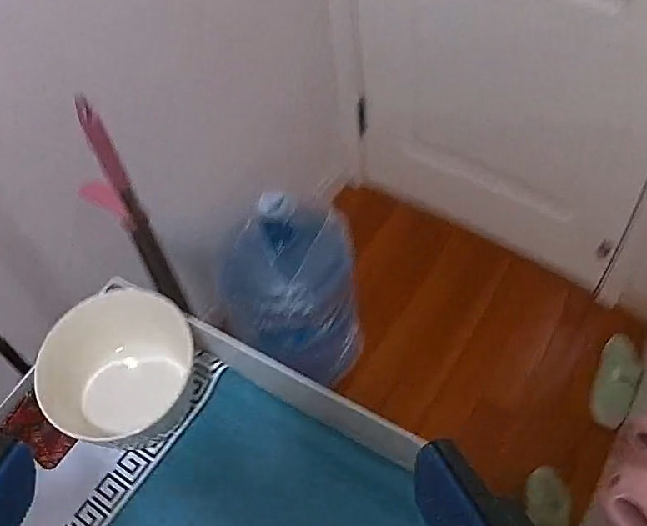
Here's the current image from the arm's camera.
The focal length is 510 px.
Order the surface at (523, 181) and the surface at (192, 33) by distance to the camera: which is closest?
1) the surface at (192, 33)
2) the surface at (523, 181)
Answer: 1
Which has the lower depth value, the surface at (388, 408) or the surface at (442, 257)?
1) the surface at (442, 257)
2) the surface at (388, 408)
Answer: 2
At what distance from the camera does the surface at (624, 402) appear?
1) 177.1 cm
2) 106.1 cm
Answer: 2
The surface at (393, 411) closer than 200 cm to the lens?
1) Yes
2) No
Answer: 1
From the camera, how far is the surface at (392, 139)?
1) 239.9 cm
2) 44.7 cm
3) 137.1 cm
4) 78.3 cm
Answer: 3
